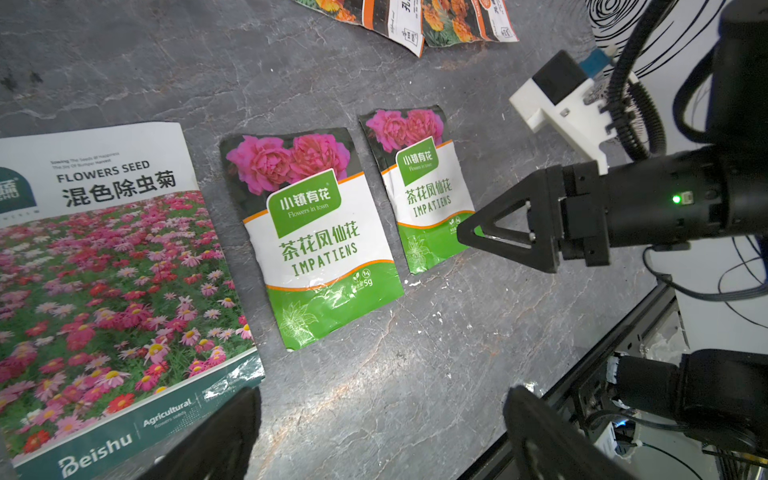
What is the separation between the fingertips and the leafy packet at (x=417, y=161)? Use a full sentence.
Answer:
The gap from the gripper tips to the leafy packet at (x=417, y=161) is around 0.214 m.
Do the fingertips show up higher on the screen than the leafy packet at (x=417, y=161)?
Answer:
No.
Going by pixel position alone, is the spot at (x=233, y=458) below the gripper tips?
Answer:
Yes.
